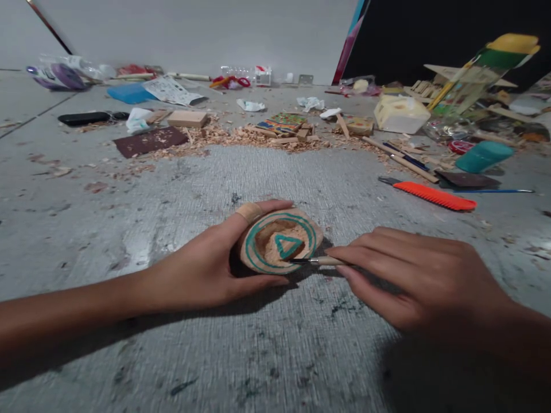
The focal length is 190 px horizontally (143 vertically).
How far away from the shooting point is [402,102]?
41.0 cm

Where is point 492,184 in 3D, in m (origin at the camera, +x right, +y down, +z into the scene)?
(0.406, -0.056, 0.330)

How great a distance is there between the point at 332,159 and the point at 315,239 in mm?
247

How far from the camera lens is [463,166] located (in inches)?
14.11

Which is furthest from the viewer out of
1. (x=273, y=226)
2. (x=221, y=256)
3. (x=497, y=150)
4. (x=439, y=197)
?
(x=497, y=150)

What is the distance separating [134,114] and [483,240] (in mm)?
666

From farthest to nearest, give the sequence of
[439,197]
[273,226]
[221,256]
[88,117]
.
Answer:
[88,117], [439,197], [273,226], [221,256]

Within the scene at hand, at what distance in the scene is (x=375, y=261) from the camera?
131 millimetres

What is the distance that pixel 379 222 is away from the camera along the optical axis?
26.4 centimetres

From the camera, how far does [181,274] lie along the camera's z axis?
14.3cm

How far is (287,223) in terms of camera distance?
0.194 m

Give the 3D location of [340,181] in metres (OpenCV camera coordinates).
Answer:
(0.114, -0.057, 0.318)

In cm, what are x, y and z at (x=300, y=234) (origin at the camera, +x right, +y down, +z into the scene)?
(2.6, 3.9, 19.8)

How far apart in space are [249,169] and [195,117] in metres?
0.232

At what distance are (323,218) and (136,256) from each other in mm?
235

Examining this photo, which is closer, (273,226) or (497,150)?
(273,226)

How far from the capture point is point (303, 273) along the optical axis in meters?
0.211

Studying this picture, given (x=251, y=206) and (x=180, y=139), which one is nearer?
(x=251, y=206)

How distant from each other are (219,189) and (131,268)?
165mm

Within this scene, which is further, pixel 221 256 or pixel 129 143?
pixel 129 143

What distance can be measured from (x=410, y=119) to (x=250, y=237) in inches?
20.60

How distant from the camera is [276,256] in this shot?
7.26 inches

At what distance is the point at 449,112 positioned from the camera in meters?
0.520
